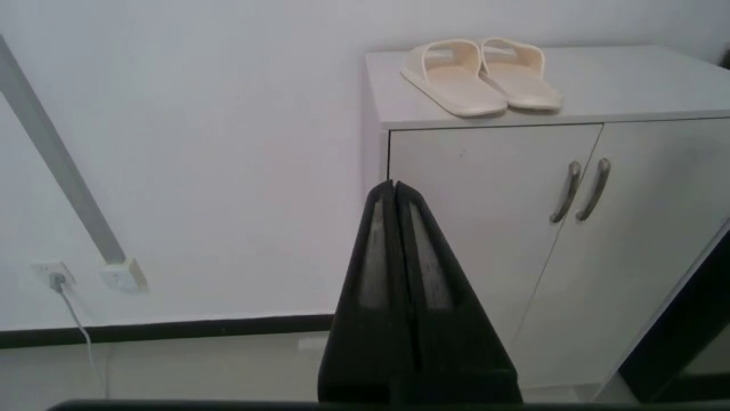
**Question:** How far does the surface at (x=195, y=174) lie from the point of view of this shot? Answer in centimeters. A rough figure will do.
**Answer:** About 63 cm.

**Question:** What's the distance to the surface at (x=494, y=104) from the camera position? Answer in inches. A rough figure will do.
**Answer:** About 14 in from the camera.

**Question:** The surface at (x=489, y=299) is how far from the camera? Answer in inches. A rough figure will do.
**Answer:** 21 in from the camera.

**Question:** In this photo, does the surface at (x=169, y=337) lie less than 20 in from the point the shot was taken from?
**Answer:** no

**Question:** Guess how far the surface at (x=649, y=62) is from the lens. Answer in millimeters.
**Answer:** Looks like 504 mm.

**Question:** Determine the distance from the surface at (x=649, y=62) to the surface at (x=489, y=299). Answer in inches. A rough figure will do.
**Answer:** About 16 in.

